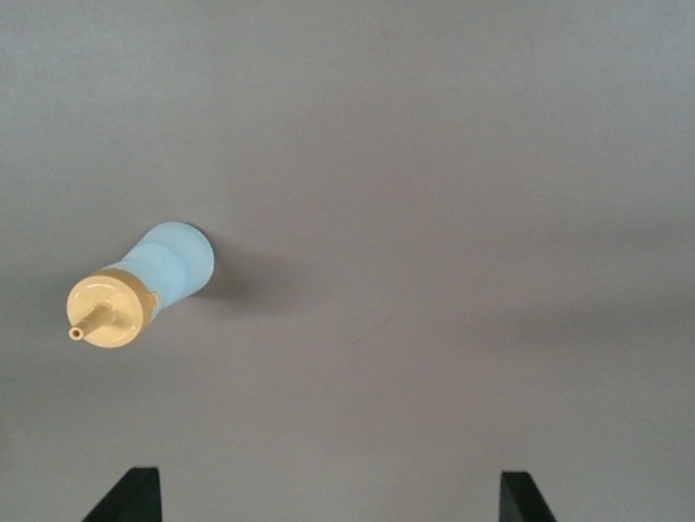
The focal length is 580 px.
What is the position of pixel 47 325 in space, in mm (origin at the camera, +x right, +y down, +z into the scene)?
(-293, 63, 574)

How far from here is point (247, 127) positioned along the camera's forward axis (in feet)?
1.695

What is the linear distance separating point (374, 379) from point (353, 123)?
9.66 inches

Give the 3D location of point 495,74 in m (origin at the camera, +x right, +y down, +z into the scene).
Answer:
(0.127, -0.161, 0.494)

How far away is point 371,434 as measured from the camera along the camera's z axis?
1.919ft

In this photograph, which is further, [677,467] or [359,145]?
[677,467]

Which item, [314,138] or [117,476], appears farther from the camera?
[117,476]

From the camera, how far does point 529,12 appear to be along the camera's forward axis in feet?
1.578

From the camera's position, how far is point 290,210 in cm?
53.2

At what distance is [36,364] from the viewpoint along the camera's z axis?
0.585m

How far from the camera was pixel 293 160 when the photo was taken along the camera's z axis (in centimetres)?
52.1

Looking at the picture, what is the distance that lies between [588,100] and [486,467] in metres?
0.371

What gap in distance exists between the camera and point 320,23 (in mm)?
492

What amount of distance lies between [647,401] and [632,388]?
23 mm

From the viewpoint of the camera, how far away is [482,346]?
55.6cm

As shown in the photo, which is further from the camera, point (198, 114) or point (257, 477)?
point (257, 477)

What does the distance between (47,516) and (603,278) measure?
24.80 inches

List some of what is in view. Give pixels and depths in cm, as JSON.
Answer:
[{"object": "bottle", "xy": [144, 286], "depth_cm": 41.0}]
